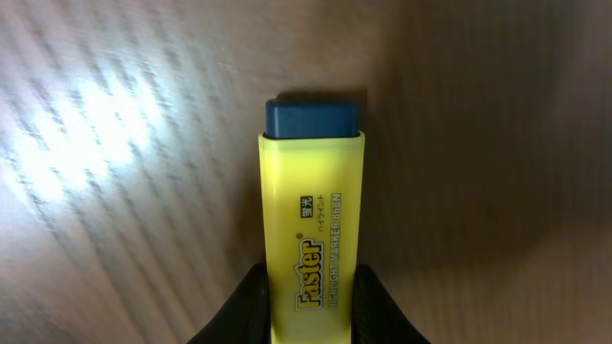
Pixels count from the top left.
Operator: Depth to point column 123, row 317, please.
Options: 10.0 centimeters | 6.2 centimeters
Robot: 10.0 centimeters
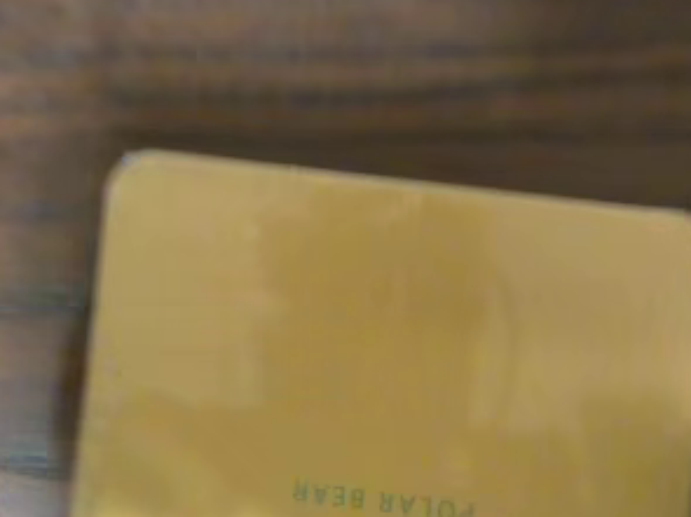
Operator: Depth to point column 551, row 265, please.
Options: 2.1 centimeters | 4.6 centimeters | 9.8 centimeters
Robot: 9.8 centimeters
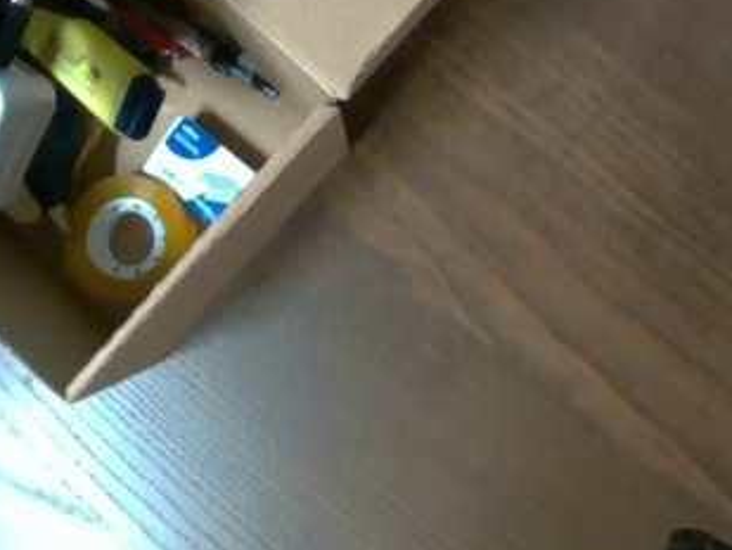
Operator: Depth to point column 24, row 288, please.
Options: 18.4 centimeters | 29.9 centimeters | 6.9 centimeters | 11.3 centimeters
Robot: 29.9 centimeters
